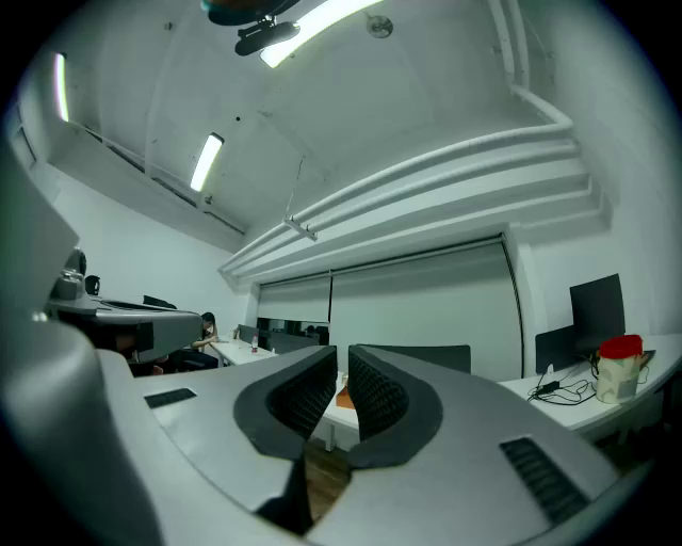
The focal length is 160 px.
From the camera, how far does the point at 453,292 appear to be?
1.140 m

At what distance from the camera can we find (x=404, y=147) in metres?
1.587

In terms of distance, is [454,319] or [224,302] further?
[224,302]

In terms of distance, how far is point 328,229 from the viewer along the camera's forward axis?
5.887ft

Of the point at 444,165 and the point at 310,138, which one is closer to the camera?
the point at 444,165

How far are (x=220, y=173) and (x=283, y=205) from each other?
1341 millimetres

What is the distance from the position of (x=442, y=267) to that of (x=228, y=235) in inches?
171.92

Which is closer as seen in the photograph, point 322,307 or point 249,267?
point 322,307

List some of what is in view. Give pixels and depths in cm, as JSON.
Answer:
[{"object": "orange box", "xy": [344, 399], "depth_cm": 63.3}]

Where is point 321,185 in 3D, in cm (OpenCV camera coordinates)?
(-32.0, -125.7, 229.5)

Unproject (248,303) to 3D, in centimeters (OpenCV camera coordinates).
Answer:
(-175.7, 67.5, 275.6)

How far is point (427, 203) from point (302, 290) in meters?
1.857

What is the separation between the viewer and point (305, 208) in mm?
2357

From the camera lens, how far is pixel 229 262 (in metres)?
2.585

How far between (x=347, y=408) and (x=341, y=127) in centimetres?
259.4

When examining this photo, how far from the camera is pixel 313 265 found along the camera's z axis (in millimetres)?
1928

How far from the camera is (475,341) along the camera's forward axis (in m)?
0.927

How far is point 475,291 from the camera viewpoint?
1034 mm
